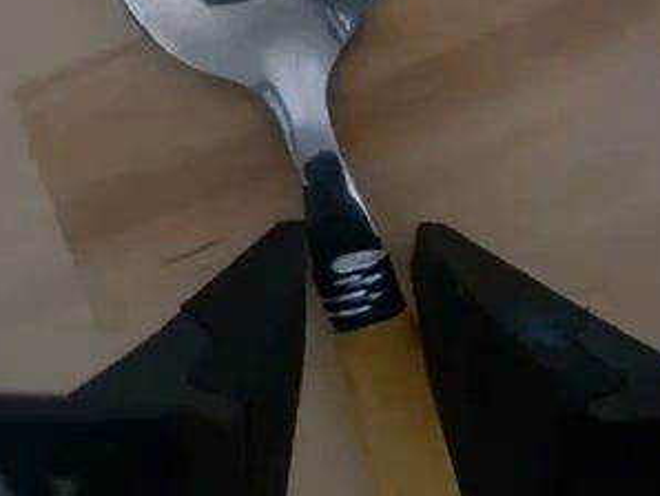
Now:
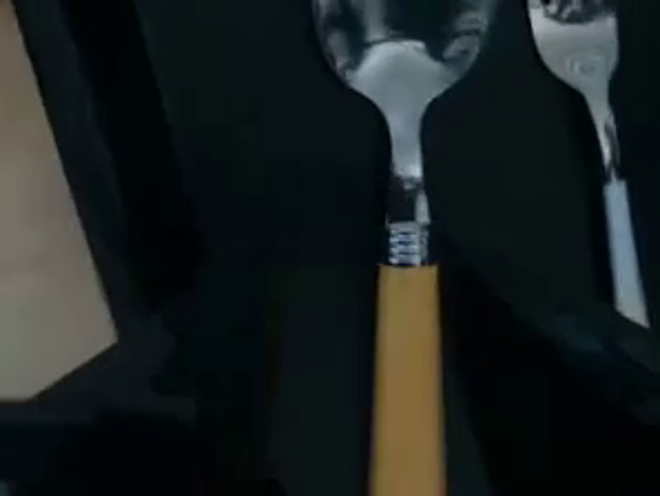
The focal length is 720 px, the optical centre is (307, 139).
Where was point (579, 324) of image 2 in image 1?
on the gripper
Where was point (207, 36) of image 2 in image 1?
out of view
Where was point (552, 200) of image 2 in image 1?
out of view
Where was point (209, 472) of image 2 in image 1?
on the gripper
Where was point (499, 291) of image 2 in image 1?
on the gripper
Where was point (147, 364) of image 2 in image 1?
on the gripper
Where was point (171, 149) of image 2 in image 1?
out of view
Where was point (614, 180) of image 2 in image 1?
out of view
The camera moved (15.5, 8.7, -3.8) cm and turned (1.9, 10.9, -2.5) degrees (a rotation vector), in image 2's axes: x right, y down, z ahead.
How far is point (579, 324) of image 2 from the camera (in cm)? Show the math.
In image 1: it moves with the camera, so can't triangulate
Depth by eye ~ 7.3 cm
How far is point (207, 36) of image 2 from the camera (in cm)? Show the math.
In image 1: out of view, so can't triangulate
Depth by eye ~ 14.6 cm
